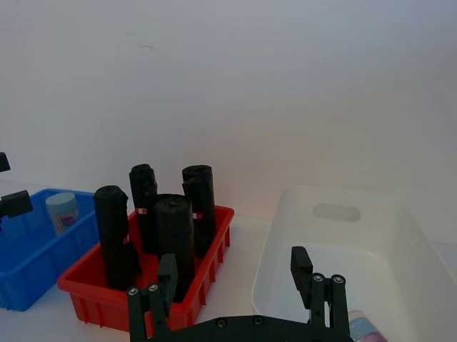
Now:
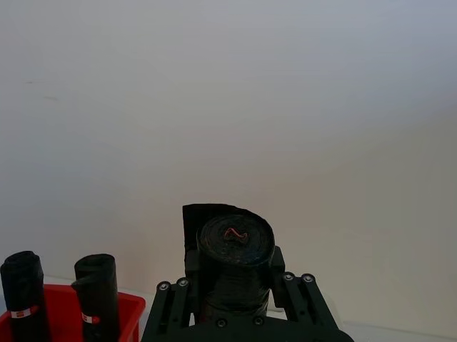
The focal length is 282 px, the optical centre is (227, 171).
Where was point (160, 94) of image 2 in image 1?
[238, 31]
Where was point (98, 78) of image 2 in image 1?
[184, 24]
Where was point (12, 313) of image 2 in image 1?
[139, 210]
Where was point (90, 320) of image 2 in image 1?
[195, 216]
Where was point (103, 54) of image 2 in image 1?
[188, 0]
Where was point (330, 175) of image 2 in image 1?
[403, 92]
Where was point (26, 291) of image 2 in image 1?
[147, 192]
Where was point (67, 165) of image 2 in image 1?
[161, 105]
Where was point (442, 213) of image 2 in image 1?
out of view
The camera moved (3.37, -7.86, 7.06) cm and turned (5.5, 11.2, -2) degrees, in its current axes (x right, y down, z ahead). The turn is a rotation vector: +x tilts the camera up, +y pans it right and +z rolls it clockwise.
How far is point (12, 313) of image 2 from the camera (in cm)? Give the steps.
In image 1: (139, 210)
Lens distortion: small
With the camera's turn undone = (139, 210) rotated by (-5.5, -11.2, 2) degrees = (69, 238)
Disparity in y = 238 - 313 = -75 px
Pixels from centre = 238 - 171 = 67 px
Depth = (focal length · move down - pixels from centre · move ahead) / disparity = (282 · (-7.86) - 67 · 7.06) / (-75) = (-2216.52 - 473.02) / (-75) = -2689.54 / (-75) = 35.9 cm
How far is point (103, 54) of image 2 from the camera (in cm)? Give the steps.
In image 1: (188, 0)
Lens distortion: small
With the camera's turn undone = (188, 0) rotated by (-5.5, -11.2, 2) degrees = (139, 26)
Disparity in x = 139 - 103 = 36 px
Pixels from centre = 139 - 227 = -88 px
Depth = (focal length · move right - pixels from centre · move ahead) / disparity = (282 · 3.37 - (-88) · 7.06) / 36 = (950.34 - (-621.28)) / 36 = 1571.62 / 36 = 43.7 cm
